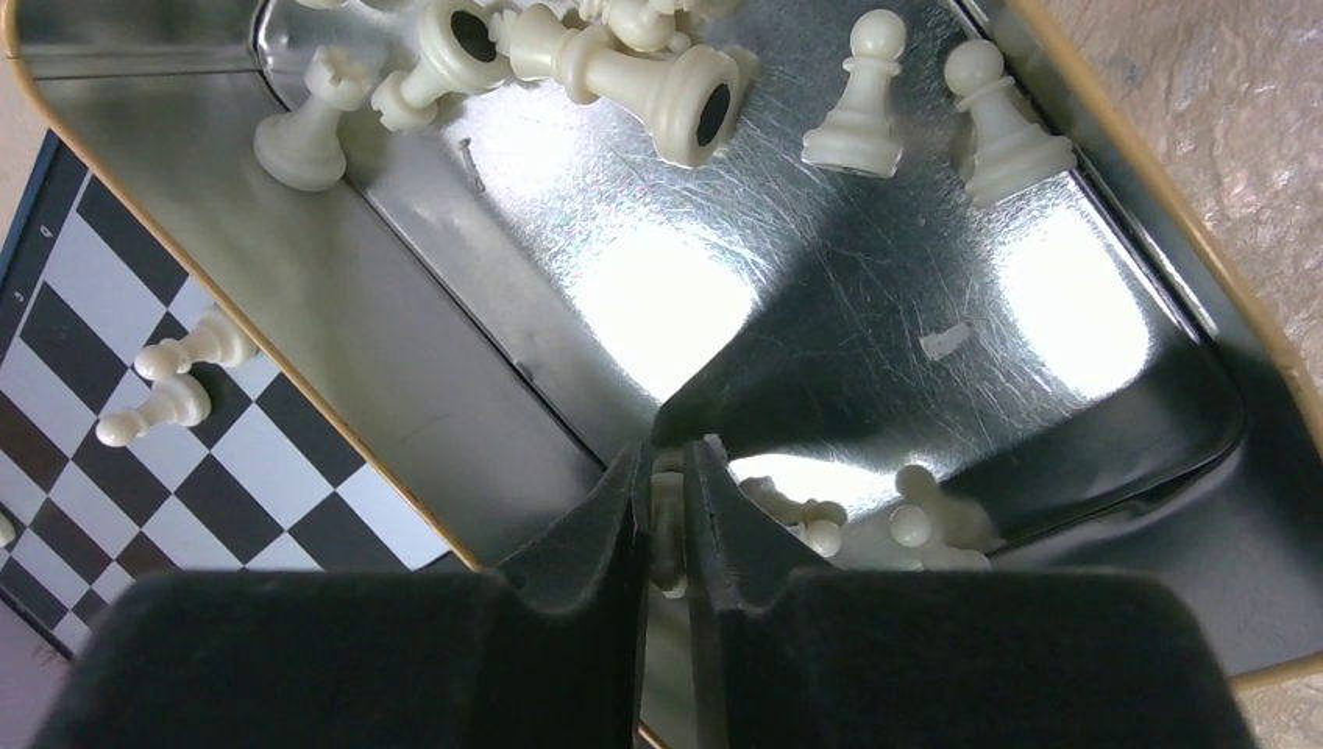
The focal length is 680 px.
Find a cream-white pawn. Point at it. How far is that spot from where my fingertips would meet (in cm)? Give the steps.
Where the fingertips would meet: pixel (666, 454), depth ≈ 15.0 cm
Cream-white pawn: pixel (1022, 155), depth ≈ 9.9 cm
Forward = object depth − fingertip depth = 9.9 − 15.0 = -5.1 cm
Right of the fingertips ≈ 5.3 cm
Down from the fingertips ≈ -4.9 cm
Straight-line distance = √(forward² + right² + down²) = √((-5.1)² + 5.3² + (-4.9)²) = 8.8 cm
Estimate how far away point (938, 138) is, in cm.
11.2
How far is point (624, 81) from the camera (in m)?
0.11
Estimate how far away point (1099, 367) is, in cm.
11.9
